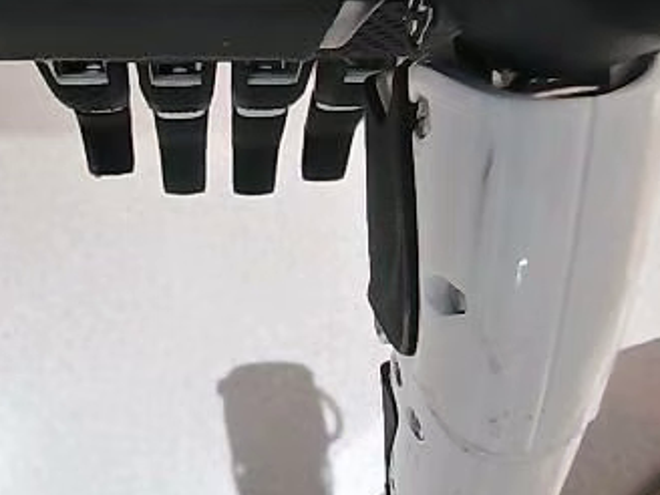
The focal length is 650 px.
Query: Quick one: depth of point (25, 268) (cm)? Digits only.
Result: 60.6
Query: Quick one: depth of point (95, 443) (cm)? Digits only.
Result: 54.8
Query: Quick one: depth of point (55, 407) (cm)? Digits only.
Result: 55.7
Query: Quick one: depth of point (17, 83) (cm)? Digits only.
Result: 69.4
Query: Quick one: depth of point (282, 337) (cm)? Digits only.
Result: 59.8
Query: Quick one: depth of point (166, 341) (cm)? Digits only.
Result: 58.9
